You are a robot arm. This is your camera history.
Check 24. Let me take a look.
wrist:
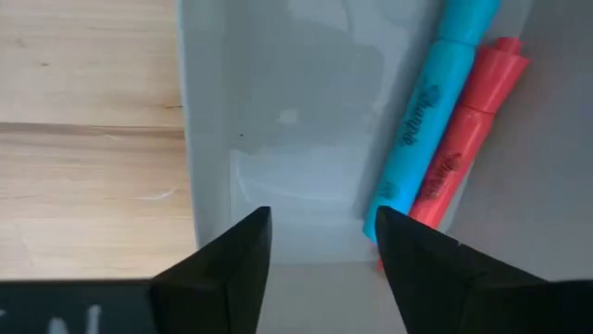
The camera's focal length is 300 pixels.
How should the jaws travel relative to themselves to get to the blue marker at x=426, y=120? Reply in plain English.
1.7 inches right, 1.3 inches up and 1.1 inches forward in the hand's frame.
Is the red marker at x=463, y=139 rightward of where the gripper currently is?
yes
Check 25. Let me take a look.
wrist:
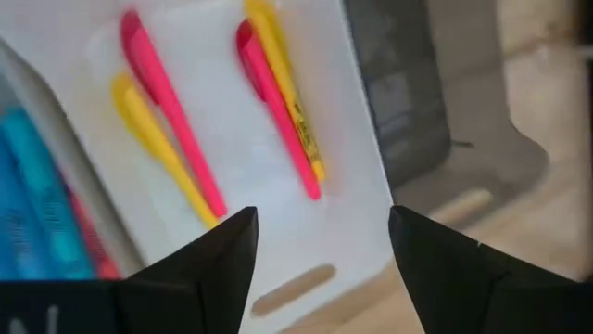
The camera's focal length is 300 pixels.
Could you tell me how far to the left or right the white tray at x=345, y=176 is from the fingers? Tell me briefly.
For the white tray at x=345, y=176: 0.8 inches right.
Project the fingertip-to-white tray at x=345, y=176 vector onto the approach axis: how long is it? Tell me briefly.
Close to 3.6 inches.
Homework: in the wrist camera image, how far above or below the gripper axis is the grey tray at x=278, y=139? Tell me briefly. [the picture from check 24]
Roughly 0.9 inches up.
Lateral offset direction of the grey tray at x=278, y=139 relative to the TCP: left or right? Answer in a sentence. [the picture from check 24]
That's left.
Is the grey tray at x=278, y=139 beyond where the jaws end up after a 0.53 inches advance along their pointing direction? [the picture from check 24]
yes
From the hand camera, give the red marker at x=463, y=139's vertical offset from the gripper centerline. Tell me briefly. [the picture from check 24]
A correction of 0.9 inches up.
